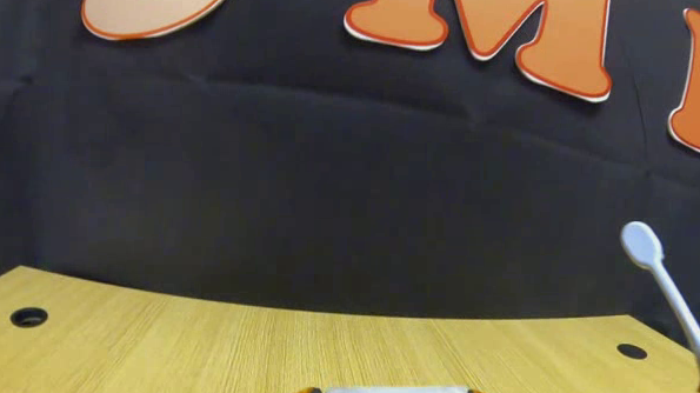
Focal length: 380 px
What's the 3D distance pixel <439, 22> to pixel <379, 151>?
203 mm.
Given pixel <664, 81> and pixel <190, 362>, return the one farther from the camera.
Pixel <664, 81>.
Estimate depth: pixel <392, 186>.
464 mm.
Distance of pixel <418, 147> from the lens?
455 mm.
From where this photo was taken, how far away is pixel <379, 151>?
455 mm.
